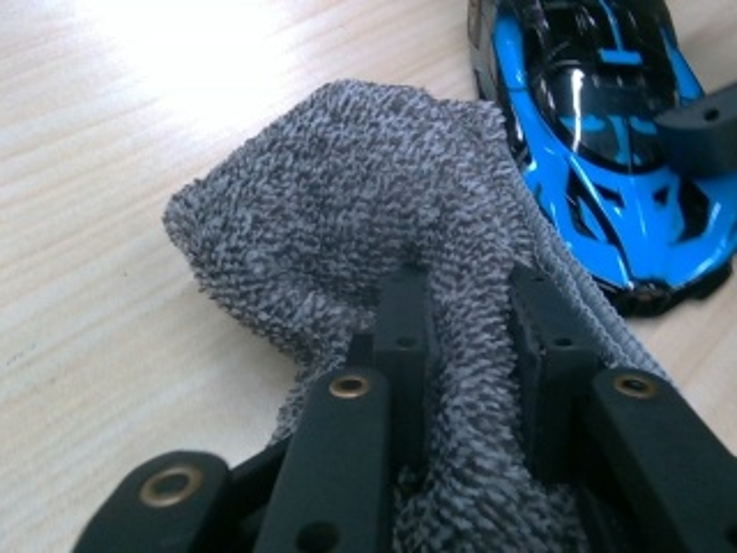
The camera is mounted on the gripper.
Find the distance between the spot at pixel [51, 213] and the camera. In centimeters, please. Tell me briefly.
Depth: 14.6 cm.
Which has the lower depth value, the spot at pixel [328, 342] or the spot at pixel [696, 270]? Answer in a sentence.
The spot at pixel [328, 342] is the nearer one.
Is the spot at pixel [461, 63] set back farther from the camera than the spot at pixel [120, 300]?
yep
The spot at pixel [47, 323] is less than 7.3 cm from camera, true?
nope
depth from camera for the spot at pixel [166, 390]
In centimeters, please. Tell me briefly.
12.0 cm.
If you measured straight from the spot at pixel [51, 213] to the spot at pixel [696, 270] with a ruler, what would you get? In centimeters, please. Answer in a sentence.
That's roughly 17.1 cm.
